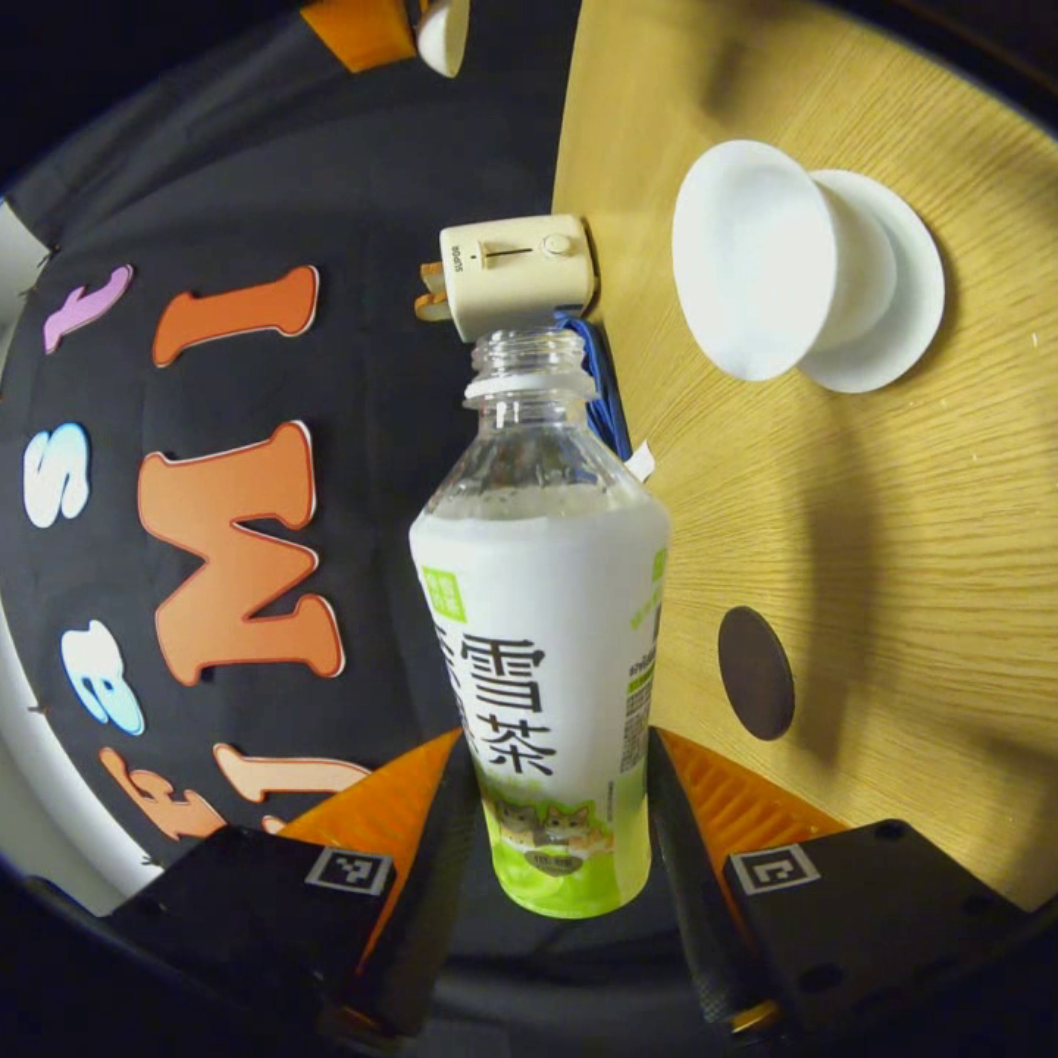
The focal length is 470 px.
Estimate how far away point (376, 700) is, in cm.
52.3
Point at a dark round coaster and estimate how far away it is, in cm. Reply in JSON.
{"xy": [757, 673], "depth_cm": 23.4}
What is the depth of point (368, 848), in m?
0.073
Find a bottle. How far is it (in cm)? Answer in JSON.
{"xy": [541, 526], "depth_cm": 8.0}
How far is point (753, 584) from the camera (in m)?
0.232
